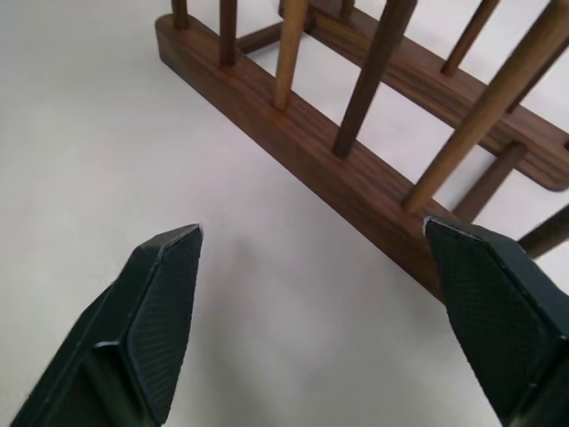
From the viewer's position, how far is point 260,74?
0.167 m

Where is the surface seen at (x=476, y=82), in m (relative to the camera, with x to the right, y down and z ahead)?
(0.109, -0.074, 0.193)

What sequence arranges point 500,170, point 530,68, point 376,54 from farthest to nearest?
point 500,170
point 376,54
point 530,68

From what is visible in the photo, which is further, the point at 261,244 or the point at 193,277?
the point at 261,244

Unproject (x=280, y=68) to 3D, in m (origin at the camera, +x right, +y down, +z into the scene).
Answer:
(0.000, -0.059, 0.140)

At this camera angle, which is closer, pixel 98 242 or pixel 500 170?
pixel 98 242

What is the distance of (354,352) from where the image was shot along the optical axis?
0.376ft

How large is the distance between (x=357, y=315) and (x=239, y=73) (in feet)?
0.394

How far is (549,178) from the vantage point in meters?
0.174

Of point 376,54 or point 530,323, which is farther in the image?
point 376,54

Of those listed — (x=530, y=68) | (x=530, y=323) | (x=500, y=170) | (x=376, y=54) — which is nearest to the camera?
(x=530, y=323)

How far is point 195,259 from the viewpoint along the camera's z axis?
0.093 metres

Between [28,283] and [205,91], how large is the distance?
4.47 inches

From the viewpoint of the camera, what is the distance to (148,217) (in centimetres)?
13.2

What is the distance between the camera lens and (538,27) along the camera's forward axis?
0.076 metres

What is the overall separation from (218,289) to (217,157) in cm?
6.3

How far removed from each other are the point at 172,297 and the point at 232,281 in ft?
0.157

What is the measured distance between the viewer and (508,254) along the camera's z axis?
0.070m

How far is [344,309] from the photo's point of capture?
0.406 feet

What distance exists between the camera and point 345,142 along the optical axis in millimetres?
136

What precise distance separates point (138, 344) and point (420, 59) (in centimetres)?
20.5

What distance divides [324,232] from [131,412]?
9.5 cm

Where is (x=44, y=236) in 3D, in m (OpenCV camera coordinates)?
(-0.084, 0.008, 0.123)
